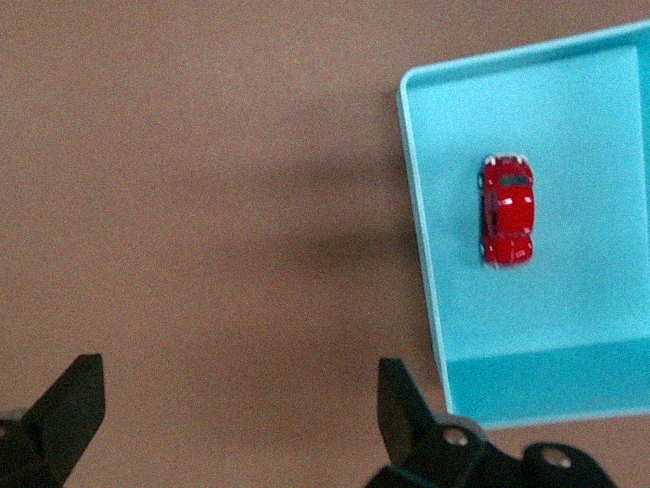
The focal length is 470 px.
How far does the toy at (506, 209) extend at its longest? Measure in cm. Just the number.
10.8
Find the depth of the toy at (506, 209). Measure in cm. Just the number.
43.4
